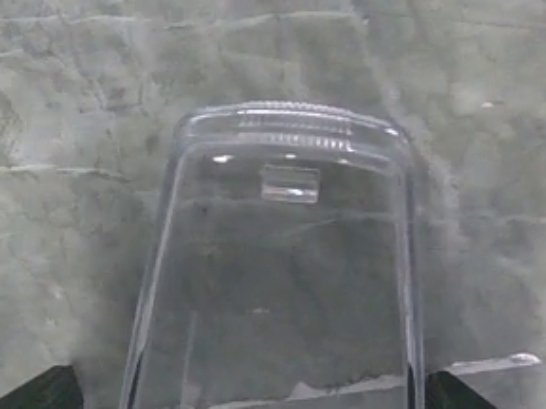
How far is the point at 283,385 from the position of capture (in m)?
0.150

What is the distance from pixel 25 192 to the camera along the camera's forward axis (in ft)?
0.450

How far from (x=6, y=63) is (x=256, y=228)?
0.154 ft

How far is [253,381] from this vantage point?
0.150 meters

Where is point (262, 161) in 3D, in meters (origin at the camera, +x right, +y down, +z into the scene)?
(-0.002, -0.007, 0.134)

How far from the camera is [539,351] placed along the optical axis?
0.146 meters

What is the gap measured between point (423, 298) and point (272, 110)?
0.042 meters

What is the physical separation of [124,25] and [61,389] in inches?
2.35

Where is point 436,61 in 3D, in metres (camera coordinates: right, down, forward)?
(0.025, -0.021, 0.127)

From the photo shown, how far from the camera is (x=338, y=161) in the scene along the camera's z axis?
5.24 inches

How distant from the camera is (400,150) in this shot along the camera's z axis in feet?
0.434

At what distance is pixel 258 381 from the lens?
5.91 inches

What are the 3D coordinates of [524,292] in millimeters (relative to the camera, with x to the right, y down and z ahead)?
(43, 15, 141)

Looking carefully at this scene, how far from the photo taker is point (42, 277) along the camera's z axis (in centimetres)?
14.3

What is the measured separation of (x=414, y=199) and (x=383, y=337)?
0.027 meters

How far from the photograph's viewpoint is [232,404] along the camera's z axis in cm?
15.2

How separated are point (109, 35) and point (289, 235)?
43 millimetres
